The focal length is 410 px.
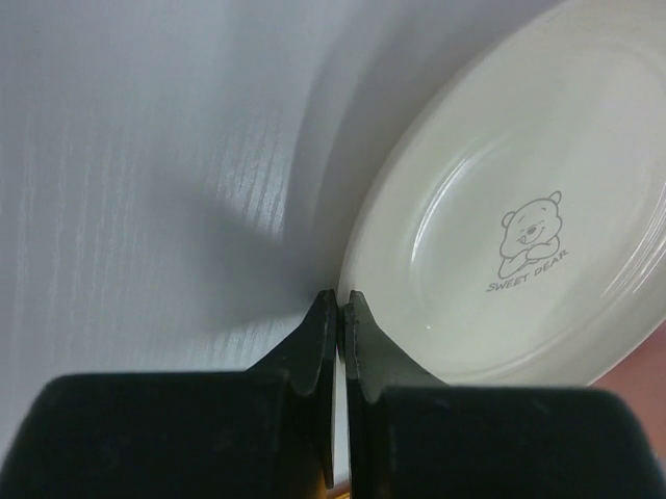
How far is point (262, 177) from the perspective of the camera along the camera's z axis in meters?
0.118

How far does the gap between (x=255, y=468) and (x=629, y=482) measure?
0.027 m

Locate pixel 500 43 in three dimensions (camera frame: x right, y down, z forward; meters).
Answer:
(0.051, -0.065, 0.126)

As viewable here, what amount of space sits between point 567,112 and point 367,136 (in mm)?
78

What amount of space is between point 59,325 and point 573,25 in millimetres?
178

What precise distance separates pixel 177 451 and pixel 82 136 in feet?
0.288

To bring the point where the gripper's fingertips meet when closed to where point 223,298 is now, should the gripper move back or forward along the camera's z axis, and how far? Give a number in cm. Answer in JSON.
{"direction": "back", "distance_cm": 2.3}

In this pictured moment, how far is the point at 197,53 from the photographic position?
0.099 meters

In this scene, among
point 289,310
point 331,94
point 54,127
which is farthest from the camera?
point 289,310

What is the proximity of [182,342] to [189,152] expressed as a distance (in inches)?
2.29

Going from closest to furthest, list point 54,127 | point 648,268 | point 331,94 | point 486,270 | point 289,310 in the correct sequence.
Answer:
point 54,127 < point 331,94 < point 289,310 < point 486,270 < point 648,268

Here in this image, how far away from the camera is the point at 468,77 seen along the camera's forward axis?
12.6 centimetres

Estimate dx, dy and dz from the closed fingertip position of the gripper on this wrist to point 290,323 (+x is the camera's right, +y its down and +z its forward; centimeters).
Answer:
(-1.8, 0.7, -0.7)

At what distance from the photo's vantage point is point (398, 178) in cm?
13.3

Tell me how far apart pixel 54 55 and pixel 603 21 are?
6.31 inches

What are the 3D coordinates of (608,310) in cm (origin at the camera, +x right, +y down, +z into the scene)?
(15.0, 3.4, 22.4)

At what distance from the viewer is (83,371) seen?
0.115 metres

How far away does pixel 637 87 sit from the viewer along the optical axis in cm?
15.3

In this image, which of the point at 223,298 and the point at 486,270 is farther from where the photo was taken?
the point at 486,270

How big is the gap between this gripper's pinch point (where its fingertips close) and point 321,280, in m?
0.013

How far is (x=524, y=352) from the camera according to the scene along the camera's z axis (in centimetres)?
21.8

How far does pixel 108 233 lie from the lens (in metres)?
0.103

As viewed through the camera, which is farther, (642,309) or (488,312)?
(642,309)

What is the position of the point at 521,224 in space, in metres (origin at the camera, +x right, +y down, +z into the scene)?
(0.076, -0.011, 0.167)

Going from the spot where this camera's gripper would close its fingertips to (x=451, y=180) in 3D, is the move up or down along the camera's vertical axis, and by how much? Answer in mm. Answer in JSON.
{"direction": "up", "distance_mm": 44}

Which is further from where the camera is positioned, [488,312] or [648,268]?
[648,268]

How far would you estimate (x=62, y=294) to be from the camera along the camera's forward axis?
0.102 m
